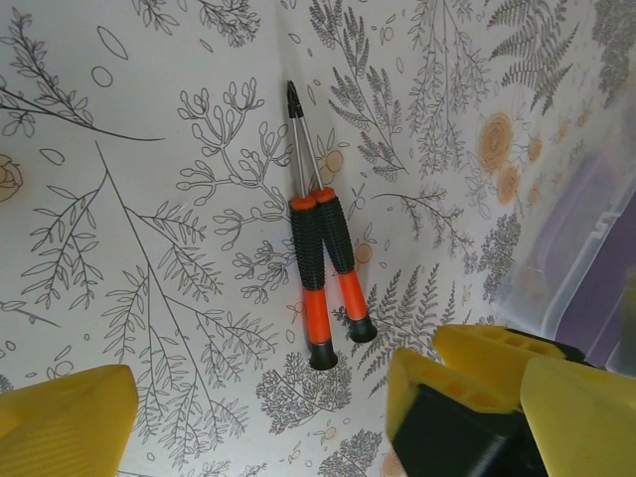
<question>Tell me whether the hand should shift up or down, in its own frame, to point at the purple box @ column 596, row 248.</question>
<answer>Down.</answer>
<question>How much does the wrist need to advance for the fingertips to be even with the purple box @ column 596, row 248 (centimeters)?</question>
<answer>18.1cm.</answer>
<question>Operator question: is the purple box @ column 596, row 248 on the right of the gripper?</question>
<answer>Yes.</answer>
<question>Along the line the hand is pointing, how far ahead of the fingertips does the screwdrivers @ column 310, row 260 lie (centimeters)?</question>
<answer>9.3cm.</answer>
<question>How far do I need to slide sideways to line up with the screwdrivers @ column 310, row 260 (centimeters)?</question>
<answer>0.7cm left.</answer>
